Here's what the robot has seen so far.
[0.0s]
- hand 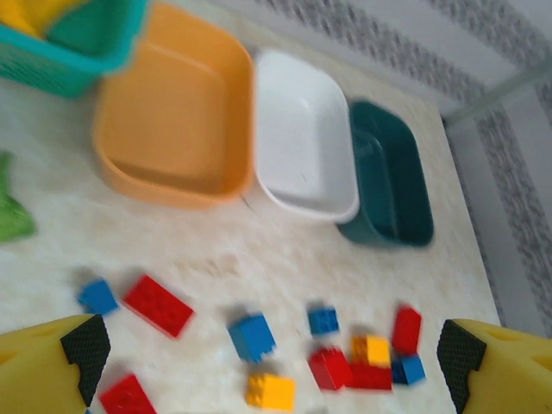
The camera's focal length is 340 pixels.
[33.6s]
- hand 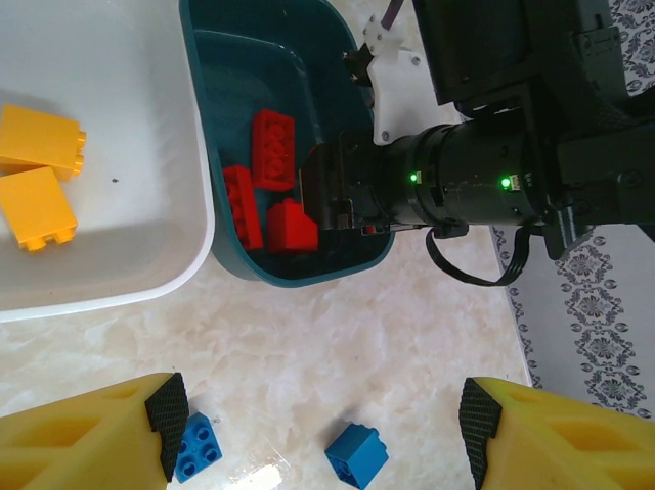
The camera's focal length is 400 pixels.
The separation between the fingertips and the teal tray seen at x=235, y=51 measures 35cm.
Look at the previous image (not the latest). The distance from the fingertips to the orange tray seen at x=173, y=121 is 38cm.
